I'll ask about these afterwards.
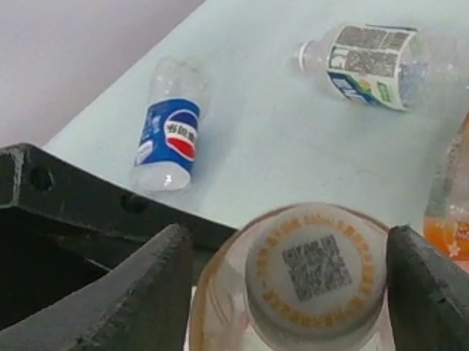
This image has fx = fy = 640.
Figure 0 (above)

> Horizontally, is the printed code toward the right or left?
Right
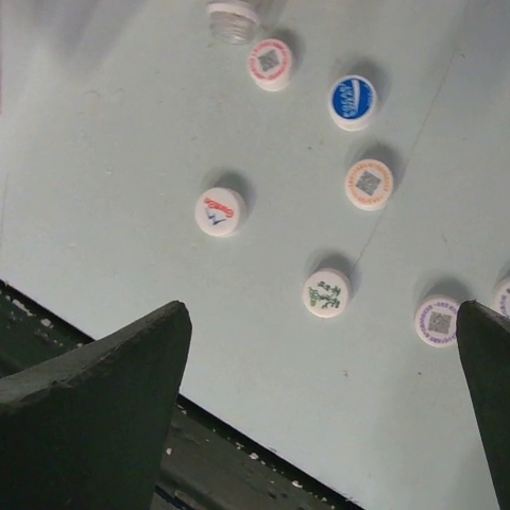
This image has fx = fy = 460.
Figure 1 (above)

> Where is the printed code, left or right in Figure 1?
Right
